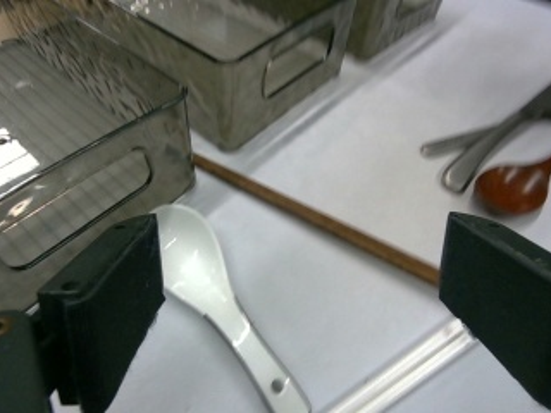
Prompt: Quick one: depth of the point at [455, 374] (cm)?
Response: 19.5cm

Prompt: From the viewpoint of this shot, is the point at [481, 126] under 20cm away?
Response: no

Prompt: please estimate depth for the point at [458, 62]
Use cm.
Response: 37.2cm

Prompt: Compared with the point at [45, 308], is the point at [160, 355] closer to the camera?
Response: no

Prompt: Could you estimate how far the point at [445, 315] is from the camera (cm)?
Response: 21.4cm

